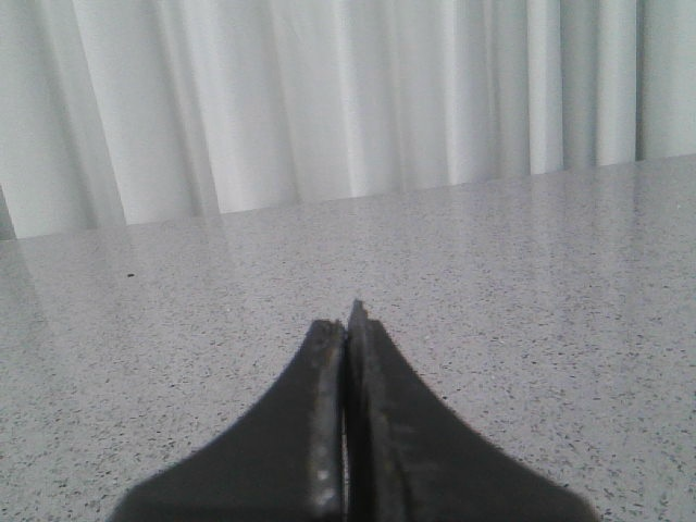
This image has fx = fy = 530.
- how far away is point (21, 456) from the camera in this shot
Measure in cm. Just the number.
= 28
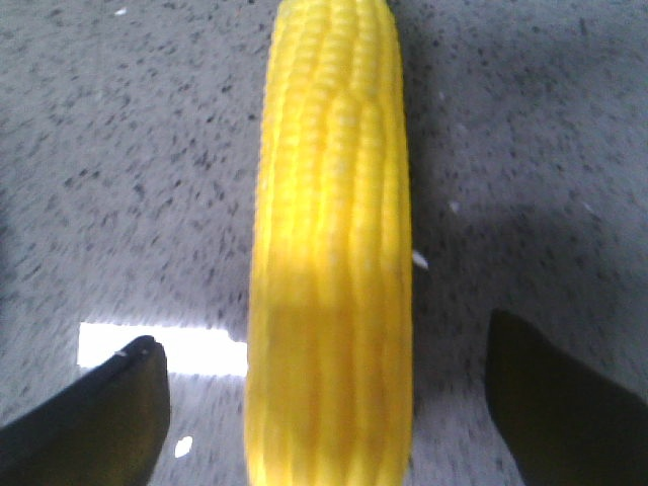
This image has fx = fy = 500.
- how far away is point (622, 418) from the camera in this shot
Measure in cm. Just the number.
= 8
